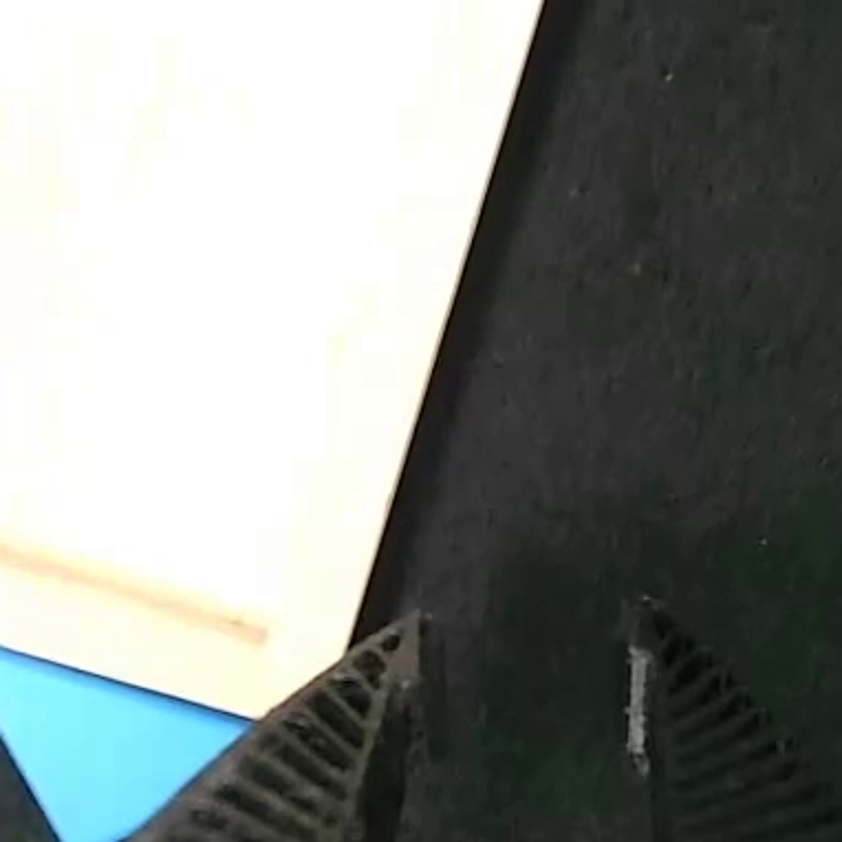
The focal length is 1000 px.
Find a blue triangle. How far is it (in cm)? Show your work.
Location: (98, 748)
Opposite edges: (55, 835), (100, 678)
Size in the image = √((100 - 55)² + (835 - 678)²) = 163 px
Real size ≈ 2.3 cm
Distance = focal length × real size / size in the image = 1000 × 2.3 / 163 = 14.1 cm
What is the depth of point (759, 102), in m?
0.14
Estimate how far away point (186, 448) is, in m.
0.14
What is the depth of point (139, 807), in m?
0.14
